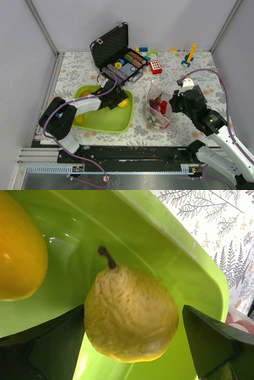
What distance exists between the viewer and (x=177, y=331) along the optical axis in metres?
0.17

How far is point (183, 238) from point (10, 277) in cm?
7.7

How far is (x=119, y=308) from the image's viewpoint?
0.347 feet

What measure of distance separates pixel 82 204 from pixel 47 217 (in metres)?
0.03

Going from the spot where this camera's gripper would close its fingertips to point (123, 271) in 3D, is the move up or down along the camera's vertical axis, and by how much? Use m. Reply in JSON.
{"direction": "up", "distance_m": 0.029}

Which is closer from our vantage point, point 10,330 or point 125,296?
point 125,296

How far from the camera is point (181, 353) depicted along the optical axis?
0.526 feet

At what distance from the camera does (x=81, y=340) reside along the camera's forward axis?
0.442 feet

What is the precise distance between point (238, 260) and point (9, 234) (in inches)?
12.35

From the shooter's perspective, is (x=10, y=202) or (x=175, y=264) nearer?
(x=10, y=202)

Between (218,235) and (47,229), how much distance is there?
8.27 inches

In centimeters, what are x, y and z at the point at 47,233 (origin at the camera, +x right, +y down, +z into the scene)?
(-5.2, -3.4, 11.4)

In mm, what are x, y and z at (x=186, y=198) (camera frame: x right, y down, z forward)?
(61, -89, 172)

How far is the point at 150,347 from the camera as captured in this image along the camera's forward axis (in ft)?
0.36

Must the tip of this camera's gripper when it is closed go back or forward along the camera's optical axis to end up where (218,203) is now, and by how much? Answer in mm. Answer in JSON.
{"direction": "forward", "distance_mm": 51}

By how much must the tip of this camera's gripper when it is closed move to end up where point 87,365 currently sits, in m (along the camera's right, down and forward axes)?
(-0.047, 0.064, 0.031)

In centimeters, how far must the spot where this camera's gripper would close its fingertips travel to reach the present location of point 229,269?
20.8

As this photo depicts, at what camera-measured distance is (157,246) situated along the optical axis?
3.54 inches

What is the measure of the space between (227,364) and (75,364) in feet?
0.32

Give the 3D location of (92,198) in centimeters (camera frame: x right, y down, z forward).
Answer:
(-1.4, -3.5, 7.0)

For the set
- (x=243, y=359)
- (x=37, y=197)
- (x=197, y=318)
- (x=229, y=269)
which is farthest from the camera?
(x=229, y=269)

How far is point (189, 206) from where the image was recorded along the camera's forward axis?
0.18m

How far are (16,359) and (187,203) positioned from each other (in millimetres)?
189

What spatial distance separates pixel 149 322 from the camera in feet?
0.35

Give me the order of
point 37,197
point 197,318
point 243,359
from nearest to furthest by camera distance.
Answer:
point 243,359, point 37,197, point 197,318

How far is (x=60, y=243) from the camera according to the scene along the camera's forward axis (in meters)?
0.12

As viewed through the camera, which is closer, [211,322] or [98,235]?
[211,322]
